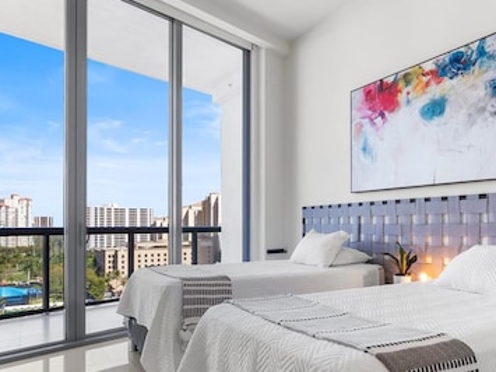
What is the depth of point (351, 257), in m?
3.456
